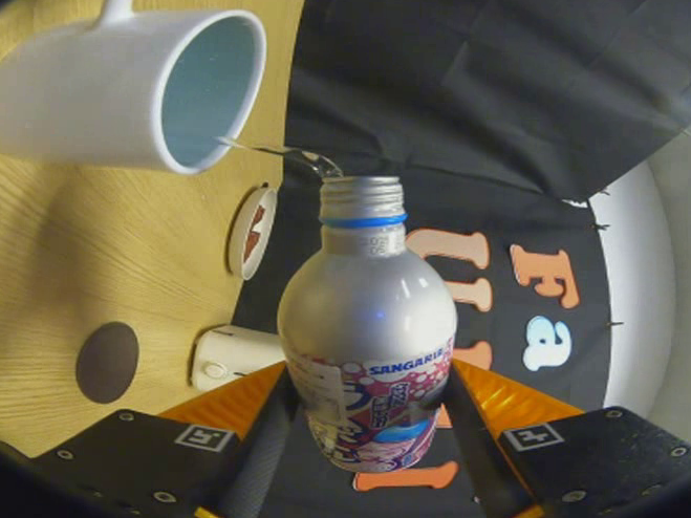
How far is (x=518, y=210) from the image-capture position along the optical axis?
102.8 centimetres

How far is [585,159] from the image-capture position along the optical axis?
0.834 m

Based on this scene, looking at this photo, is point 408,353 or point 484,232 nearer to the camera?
point 408,353

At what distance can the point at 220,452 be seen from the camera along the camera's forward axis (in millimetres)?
70

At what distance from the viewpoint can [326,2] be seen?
0.515 meters

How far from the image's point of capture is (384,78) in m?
0.713

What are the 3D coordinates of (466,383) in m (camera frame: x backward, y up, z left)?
(-0.115, -0.054, -0.044)

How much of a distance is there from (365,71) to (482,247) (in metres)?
0.668

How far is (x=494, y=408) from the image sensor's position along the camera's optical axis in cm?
9.5

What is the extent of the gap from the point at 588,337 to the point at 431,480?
2.385ft

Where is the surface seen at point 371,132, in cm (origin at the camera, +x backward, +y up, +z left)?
(-89.7, 40.4, -7.1)

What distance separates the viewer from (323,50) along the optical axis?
653 mm

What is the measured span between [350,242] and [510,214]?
1.074 meters

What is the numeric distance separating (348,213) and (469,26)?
2.385 ft

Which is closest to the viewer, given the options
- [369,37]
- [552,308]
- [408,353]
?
[408,353]

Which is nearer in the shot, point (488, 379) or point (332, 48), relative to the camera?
point (488, 379)

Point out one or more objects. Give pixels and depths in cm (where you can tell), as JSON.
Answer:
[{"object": "silver aluminium bottle", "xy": [368, 323], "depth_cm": 9.9}, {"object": "glossy white ceramic cup", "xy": [122, 87]}, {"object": "dark brown flat disc", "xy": [107, 362]}, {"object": "thin clear stream", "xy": [268, 150]}, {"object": "round flat coaster", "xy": [253, 232]}, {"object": "small white plastic block", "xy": [232, 354]}]

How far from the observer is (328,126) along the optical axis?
35.03 inches
